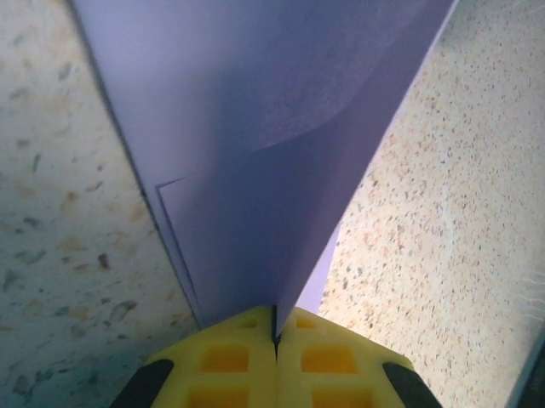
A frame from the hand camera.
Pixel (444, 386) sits 19.0 cm from the camera.
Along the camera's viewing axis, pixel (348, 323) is 12.8 cm out.
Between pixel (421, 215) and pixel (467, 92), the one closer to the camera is pixel (421, 215).
